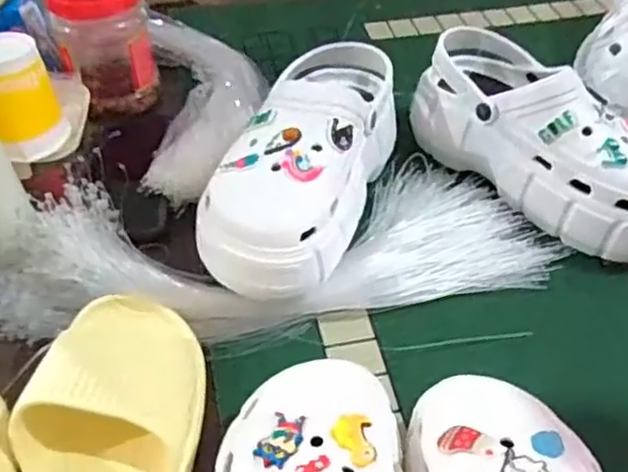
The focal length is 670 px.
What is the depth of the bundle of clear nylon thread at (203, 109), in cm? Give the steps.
Edges: (185, 23), (176, 207)
Actual size ≈ 19.1 cm
Size in the image = √((185 - 176)² + (207 - 23)²) = 184 px
Depth = focal length × actual size / size in the image = 670 × 19.1 / 184 = 69.5 cm
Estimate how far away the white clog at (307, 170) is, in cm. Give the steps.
Edges: (364, 43), (238, 294)
Actual size ≈ 22.8 cm
Size in the image = √((364 - 238)² + (294 - 43)²) = 281 px
Depth = focal length × actual size / size in the image = 670 × 22.8 / 281 = 54.4 cm
